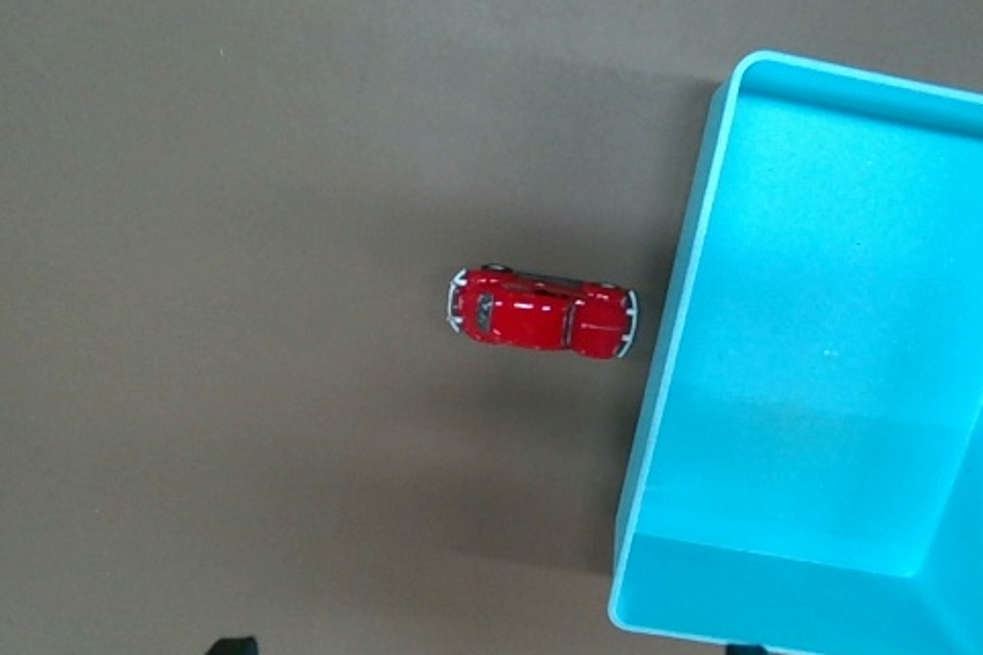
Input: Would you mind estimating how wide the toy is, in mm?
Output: I'd say 46 mm.
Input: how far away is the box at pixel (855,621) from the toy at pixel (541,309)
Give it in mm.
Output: They're about 287 mm apart.
